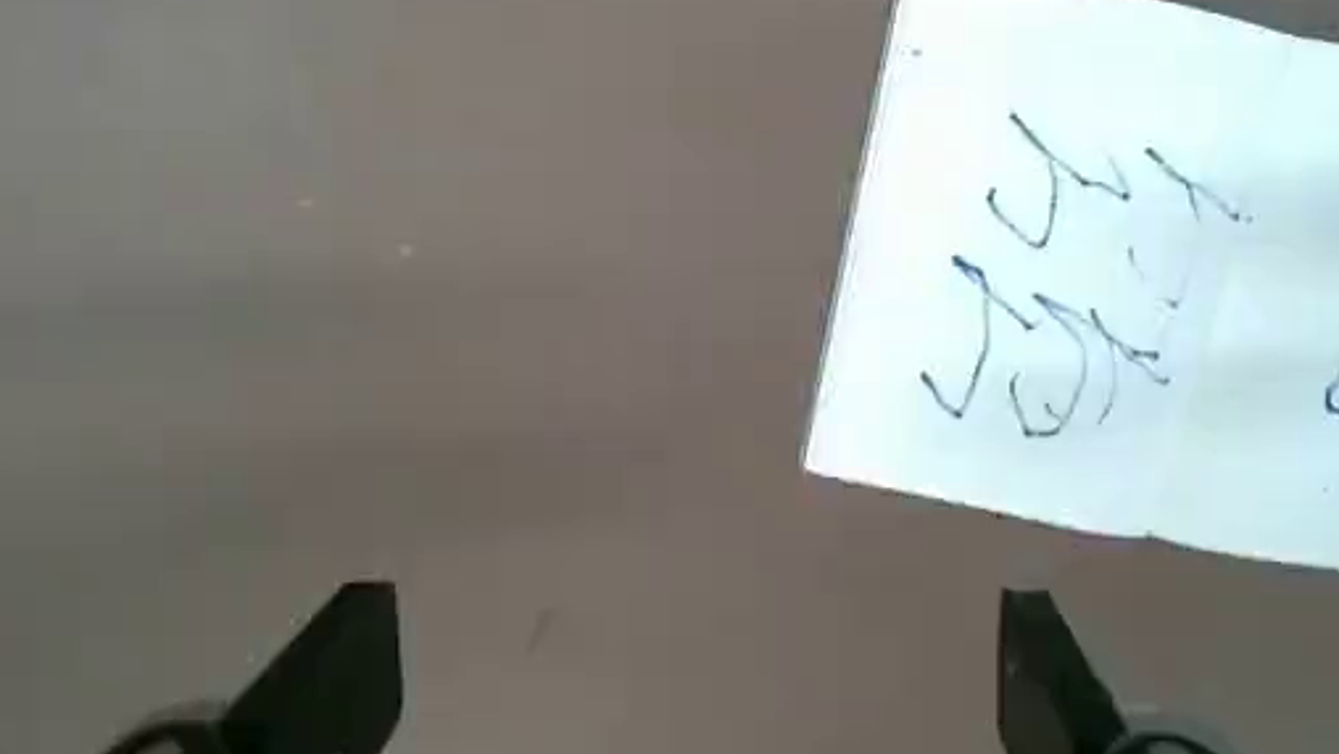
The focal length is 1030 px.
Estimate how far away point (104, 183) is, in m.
0.421
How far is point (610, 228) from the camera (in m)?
0.417
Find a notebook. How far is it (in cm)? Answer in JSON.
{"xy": [1195, 275], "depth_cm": 40.5}
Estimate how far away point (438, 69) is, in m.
0.408
